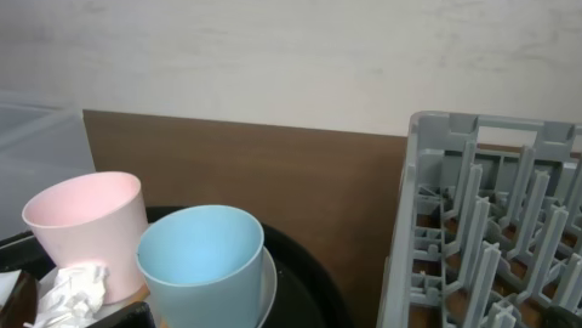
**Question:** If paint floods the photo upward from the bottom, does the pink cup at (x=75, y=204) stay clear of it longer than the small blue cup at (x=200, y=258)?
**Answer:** yes

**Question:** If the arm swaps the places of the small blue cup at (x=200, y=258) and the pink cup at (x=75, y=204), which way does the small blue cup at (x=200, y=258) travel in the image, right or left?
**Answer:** left

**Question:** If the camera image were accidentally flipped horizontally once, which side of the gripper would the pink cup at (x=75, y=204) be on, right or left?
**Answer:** right

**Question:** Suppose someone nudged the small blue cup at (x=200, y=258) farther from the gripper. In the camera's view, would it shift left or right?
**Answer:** left

